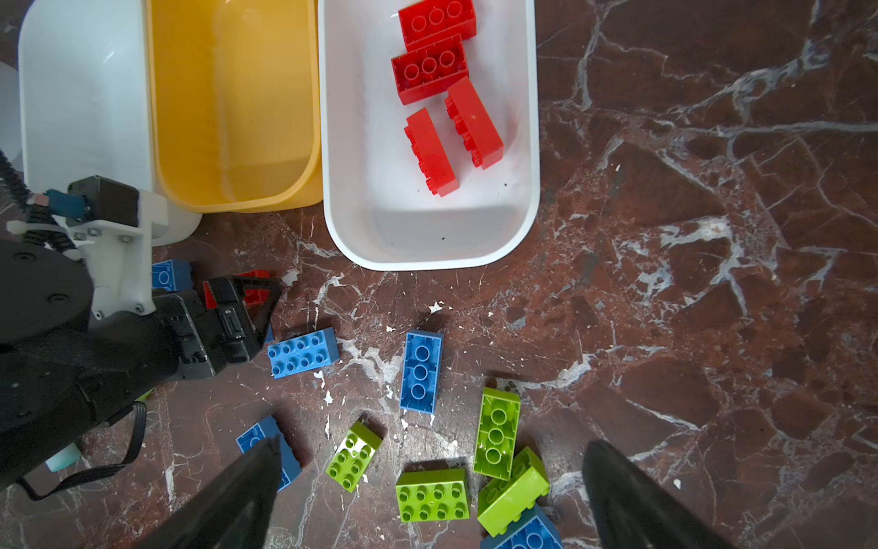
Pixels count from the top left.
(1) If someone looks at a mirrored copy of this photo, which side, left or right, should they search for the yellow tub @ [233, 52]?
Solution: right
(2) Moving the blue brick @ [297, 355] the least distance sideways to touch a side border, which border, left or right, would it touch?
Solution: left
